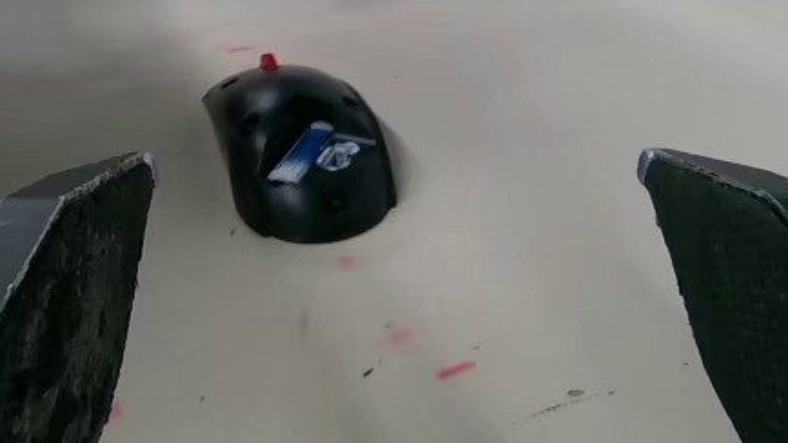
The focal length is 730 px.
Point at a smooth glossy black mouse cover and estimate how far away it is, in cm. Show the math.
Position in the image: (300, 135)
Edge pixels: (229, 171), (378, 125)
Apparent span = √((378 - 229)² + (171 - 125)²) = 156 px
Actual span ≈ 5.7 cm
Distance = focal length × actual span / apparent span = 730 × 5.7 / 156 = 26.7 cm
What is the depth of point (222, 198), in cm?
27.4
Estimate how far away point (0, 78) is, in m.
0.36
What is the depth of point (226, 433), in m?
0.18
